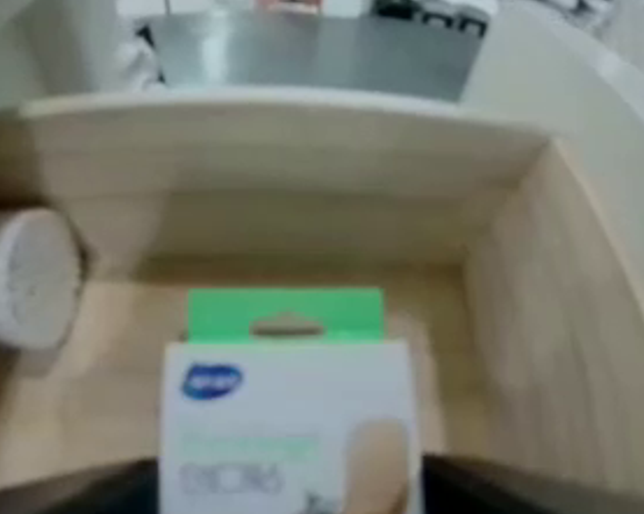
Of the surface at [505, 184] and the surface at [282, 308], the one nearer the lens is the surface at [282, 308].
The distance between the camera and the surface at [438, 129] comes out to 4.2 inches.
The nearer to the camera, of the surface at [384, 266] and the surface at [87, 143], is the surface at [87, 143].
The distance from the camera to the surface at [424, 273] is 6.6 inches.
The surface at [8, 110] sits 3.2 inches from the camera.
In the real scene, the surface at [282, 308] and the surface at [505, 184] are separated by 3.8 inches, point to point.
